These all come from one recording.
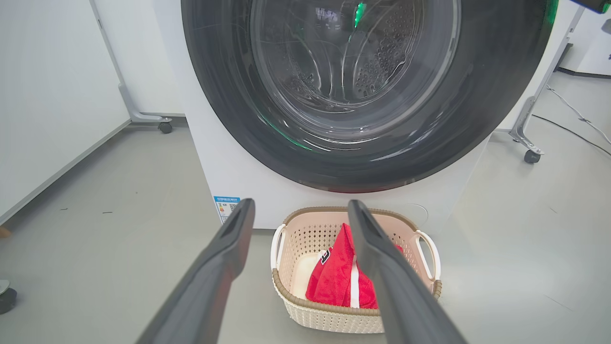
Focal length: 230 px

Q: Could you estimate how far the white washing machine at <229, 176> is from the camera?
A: 0.519 meters
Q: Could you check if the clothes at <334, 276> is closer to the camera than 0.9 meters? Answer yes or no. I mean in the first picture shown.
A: yes
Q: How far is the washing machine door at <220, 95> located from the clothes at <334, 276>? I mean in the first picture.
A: 0.379 meters
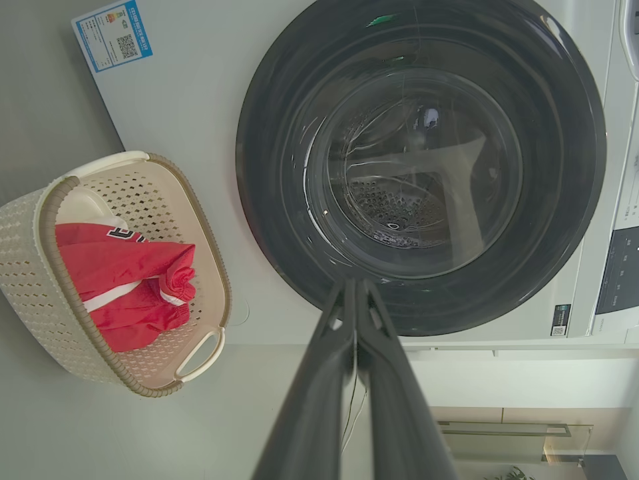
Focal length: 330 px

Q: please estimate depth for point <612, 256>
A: 0.355 meters
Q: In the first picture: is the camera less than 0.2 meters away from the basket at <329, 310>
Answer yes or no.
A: no
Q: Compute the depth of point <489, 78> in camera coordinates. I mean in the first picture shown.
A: 0.326 meters
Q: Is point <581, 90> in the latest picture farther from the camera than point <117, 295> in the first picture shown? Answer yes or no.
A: no
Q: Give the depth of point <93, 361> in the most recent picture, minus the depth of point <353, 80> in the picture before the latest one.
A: -0.061 meters
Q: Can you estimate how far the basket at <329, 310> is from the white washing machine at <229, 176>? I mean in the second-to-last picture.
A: 0.339 meters
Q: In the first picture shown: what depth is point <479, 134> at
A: 0.383 meters
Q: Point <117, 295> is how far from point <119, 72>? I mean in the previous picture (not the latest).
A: 0.981 meters
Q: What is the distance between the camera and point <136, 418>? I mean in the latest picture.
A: 0.524 meters
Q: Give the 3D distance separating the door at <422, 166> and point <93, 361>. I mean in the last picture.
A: 0.463 meters
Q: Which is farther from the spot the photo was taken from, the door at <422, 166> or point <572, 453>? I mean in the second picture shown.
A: point <572, 453>
